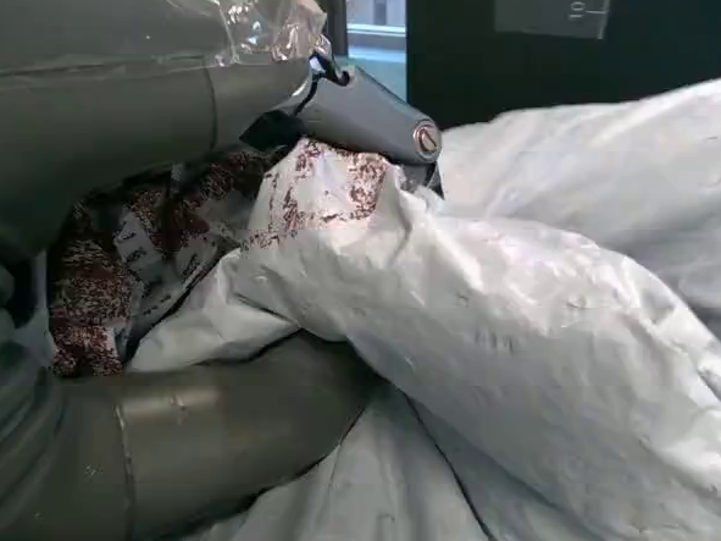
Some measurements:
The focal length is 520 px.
does the spot at (688, 25) sit closer to the lens than the spot at (473, 100) does
Yes.
Work out how far the spot at (434, 94) is from the camera's viewpoint.
Around 26.3cm.
Depth estimate for the spot at (502, 31), please.
Around 22.9cm.
